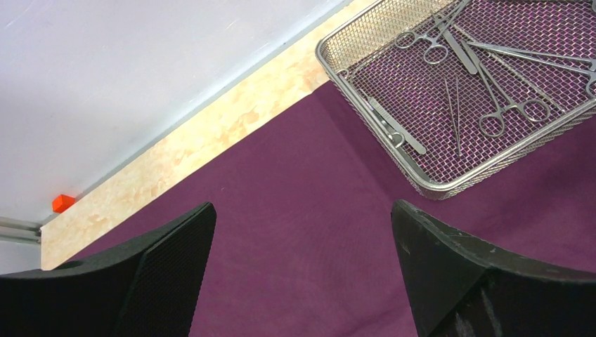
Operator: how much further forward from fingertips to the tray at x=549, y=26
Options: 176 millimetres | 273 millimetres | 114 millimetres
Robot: 273 millimetres
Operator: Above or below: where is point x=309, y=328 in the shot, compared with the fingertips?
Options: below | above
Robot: below
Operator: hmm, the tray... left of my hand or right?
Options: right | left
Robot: right
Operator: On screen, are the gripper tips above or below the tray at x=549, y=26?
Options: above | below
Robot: below
